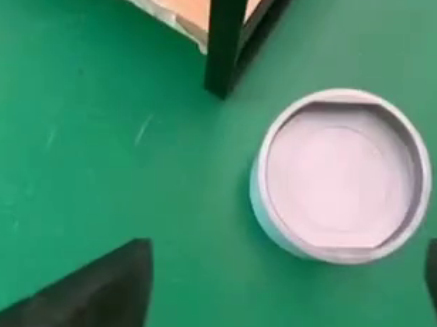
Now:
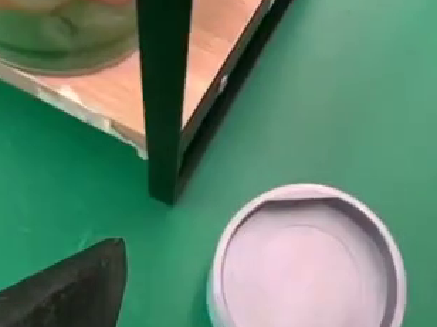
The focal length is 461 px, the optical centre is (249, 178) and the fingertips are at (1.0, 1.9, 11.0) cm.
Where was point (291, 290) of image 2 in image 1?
[326, 184]
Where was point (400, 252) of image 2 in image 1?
[430, 160]
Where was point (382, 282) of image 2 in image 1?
[409, 183]
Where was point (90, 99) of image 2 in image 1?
out of view
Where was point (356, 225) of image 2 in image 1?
[392, 131]
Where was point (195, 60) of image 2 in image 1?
out of view
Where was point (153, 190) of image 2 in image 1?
[208, 84]
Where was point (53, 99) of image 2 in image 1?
out of view
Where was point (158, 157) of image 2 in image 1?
[217, 54]
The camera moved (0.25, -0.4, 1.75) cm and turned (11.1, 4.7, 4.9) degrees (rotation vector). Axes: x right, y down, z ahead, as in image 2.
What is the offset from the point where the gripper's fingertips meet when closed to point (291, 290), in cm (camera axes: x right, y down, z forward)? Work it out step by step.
Match in image 1: (326, 184)
Lens distortion: small
Without the rotation = (326, 184) rotated by (-11.1, -4.7, -4.9) degrees = (293, 269)
Disparity in y = 269 - 290 = -21 px
Pixels from centre = 269 - 178 = 91 px
Depth = (focal length * move down - pixels from centre * move ahead) / disparity = (461 * (-0.4) - 91 * 1.75) / (-21) = (-184.4 - 159.25) / (-21) = -343.65 / (-21) = 16.4 cm
Right of the camera = (x - centre x) * depth / focal length = (291 - 249) * 16.4 / 461 = 1.5 cm
Down from the camera = (y - centre y) * depth / focal length = (290 - 178) * 16.4 / 461 = 4.0 cm
Offset = (right, down, depth) - fingertips = (1.5, 4.0, 16.4) - (1.0, 1.9, 11.0) = (0.5, 2.1, 5.4) cm
Between the fingers? no
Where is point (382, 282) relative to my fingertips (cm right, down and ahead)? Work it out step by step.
Match in image 1: (409, 183)
Lens distortion: small
Without the rotation = (409, 183) rotated by (-11.1, -4.7, -4.9) degrees = (374, 260)
Disparity in y = 260 - 282 = -22 px
Pixels from centre = 260 - 178 = 82 px
Depth = (focal length * move down - pixels from centre * move ahead) / disparity = (461 * (-0.4) - 82 * 1.75) / (-22) = (-184.4 - 143.5) / (-22) = -327.9 / (-22) = 14.9 cm
Right of the camera = (x - centre x) * depth / focal length = (382 - 249) * 14.9 / 461 = 4.3 cm
Down from the camera = (y - centre y) * depth / focal length = (282 - 178) * 14.9 / 461 = 3.4 cm
Offset = (right, down, depth) - fingertips = (4.3, 3.4, 14.9) - (1.0, 1.9, 11.0) = (3.3, 1.5, 3.9) cm
Between the fingers? no
